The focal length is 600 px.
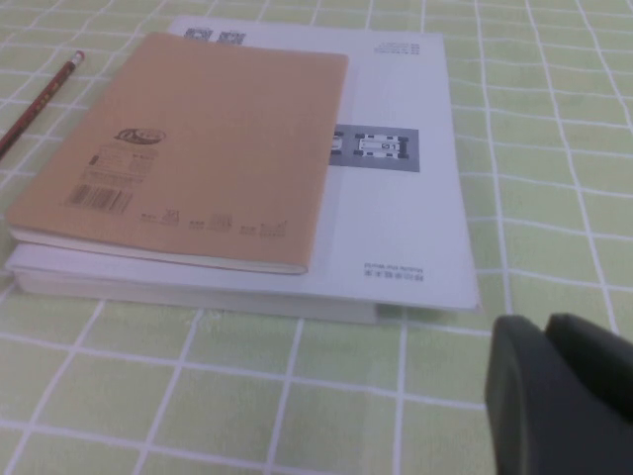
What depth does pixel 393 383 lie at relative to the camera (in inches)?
9.96

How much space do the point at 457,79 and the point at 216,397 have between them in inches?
12.28

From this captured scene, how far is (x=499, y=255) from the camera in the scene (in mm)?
310

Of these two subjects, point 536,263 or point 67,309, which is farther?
point 536,263

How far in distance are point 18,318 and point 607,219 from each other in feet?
1.006

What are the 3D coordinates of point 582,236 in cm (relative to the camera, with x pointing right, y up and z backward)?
(14.6, 0.5, -32.1)

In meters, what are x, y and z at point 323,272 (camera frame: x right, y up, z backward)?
(0.007, -0.013, -0.274)

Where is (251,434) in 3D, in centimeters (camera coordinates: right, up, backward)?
(-2.2, -7.5, -23.6)

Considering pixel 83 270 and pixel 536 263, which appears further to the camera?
pixel 536 263

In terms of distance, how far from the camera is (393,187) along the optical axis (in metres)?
0.321

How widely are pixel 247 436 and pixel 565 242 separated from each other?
195 mm

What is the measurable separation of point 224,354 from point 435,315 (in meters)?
0.099

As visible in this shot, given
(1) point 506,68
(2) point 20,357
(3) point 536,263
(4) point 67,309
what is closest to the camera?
(2) point 20,357

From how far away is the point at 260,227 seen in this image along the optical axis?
0.938 ft

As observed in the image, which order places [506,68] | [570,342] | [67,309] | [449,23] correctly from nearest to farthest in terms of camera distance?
1. [570,342]
2. [67,309]
3. [506,68]
4. [449,23]

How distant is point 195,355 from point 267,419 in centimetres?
4.5

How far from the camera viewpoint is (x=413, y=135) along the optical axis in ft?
1.177

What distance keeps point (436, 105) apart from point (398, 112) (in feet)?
0.090

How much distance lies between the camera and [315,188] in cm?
30.8

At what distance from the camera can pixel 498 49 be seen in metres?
0.484

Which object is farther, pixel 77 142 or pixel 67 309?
pixel 77 142

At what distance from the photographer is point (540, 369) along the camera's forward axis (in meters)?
0.091

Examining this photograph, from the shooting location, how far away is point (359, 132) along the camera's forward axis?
1.181ft
